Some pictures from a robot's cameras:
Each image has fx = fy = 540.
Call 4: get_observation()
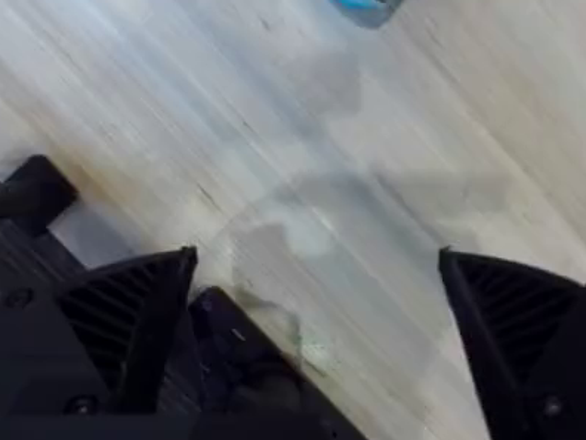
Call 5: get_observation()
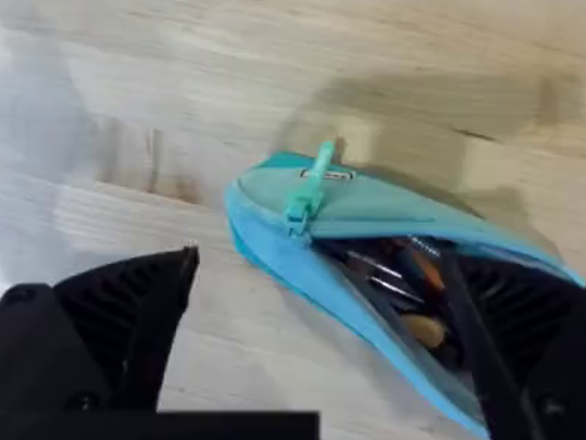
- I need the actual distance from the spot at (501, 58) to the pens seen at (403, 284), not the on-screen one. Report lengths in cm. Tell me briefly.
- Straight line: 16.0 centimetres.
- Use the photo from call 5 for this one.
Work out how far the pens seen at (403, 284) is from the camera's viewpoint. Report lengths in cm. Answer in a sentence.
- The camera is 34.0 centimetres from the pens seen at (403, 284).
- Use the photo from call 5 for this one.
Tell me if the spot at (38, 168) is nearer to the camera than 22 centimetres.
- no
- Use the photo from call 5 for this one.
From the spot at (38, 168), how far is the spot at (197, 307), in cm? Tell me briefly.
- Just about 15.2 centimetres.
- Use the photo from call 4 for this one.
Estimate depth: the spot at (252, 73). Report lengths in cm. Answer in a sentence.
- Its depth is about 41.7 centimetres.
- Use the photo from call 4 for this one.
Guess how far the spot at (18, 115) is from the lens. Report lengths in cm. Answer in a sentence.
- The depth is 42.9 centimetres.
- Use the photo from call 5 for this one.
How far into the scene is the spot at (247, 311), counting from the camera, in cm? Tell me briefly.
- About 39.0 centimetres.
